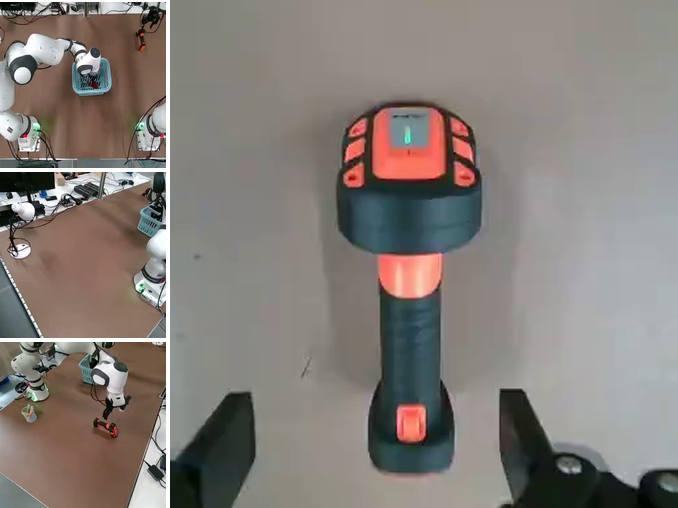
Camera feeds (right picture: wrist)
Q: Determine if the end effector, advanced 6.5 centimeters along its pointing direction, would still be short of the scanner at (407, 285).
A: Yes
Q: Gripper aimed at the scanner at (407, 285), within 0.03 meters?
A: Yes
